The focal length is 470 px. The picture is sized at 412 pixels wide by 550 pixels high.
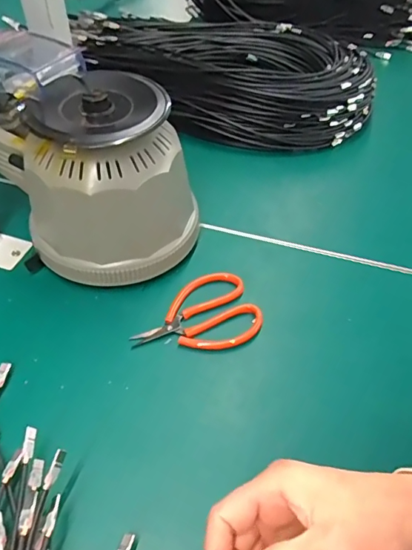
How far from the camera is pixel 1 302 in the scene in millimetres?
441

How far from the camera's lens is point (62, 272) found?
1.456 ft

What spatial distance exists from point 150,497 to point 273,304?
0.195 metres

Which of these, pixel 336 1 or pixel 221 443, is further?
pixel 336 1

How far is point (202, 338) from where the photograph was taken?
0.411 meters

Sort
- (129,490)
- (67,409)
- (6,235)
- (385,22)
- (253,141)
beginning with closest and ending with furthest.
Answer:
(129,490), (67,409), (6,235), (253,141), (385,22)

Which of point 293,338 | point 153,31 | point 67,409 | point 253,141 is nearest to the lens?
point 67,409

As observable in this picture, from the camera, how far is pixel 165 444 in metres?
0.359

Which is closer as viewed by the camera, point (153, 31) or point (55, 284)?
point (55, 284)

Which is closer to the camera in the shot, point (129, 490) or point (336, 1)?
point (129, 490)

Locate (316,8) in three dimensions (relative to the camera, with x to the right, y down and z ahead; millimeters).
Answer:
(198, -472, 824)

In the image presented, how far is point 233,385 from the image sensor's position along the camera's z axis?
387mm

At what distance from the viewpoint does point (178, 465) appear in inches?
13.73

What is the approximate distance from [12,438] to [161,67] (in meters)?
0.484

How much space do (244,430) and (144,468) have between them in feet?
0.259

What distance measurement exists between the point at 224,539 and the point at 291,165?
1.613 ft

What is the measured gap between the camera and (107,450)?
354mm

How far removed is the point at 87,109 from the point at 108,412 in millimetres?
245

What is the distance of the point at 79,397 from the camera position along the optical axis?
1.244ft

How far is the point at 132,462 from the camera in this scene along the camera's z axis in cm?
35.0

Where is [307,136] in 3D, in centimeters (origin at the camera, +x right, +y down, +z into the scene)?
(13.2, -17.8, 59.9)

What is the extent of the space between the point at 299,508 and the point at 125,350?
215mm

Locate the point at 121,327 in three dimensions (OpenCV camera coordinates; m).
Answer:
(-0.074, 0.047, 0.417)
